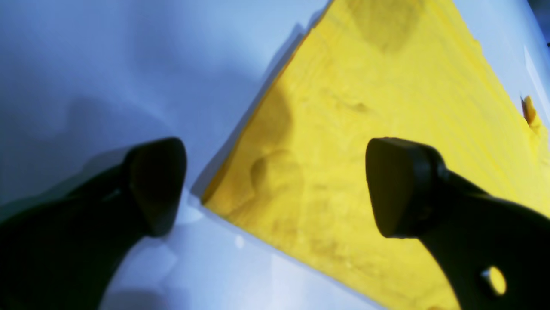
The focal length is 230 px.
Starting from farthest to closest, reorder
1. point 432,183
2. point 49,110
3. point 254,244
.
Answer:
point 254,244 → point 49,110 → point 432,183

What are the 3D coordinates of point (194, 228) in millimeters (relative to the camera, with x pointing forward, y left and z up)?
(112, 41, -34)

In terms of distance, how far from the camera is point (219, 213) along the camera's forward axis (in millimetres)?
119

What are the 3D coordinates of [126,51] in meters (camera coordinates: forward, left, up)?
(0.107, 0.071, 0.049)

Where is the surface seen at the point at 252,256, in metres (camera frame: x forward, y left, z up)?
(0.125, 0.015, -0.053)

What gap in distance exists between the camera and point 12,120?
8.4 centimetres

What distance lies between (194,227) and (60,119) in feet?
0.23

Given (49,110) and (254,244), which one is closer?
(49,110)

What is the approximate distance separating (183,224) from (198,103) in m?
0.06

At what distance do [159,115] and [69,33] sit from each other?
48 mm

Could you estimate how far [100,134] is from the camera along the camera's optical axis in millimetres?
99

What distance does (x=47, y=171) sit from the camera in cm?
8.7

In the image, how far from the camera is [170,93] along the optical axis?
0.12 meters

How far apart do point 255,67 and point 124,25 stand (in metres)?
0.07

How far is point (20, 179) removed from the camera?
8.3 cm

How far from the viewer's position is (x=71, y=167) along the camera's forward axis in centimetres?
9.2

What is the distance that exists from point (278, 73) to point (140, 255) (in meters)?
0.12

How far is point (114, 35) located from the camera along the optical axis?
4.15 inches

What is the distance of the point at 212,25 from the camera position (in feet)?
0.42

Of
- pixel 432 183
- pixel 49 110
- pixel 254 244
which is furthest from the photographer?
pixel 254 244

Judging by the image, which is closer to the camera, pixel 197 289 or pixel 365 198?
pixel 197 289

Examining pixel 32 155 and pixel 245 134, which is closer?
pixel 32 155
